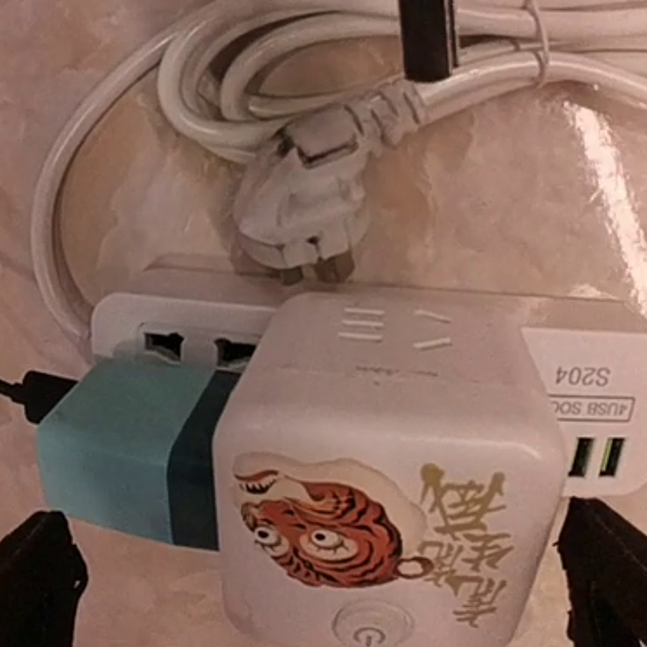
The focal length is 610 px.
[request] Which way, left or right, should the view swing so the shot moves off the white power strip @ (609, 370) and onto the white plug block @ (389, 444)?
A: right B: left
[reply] B
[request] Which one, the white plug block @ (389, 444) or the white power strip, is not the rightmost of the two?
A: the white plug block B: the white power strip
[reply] A
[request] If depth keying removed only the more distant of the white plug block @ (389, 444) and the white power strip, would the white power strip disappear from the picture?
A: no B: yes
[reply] B
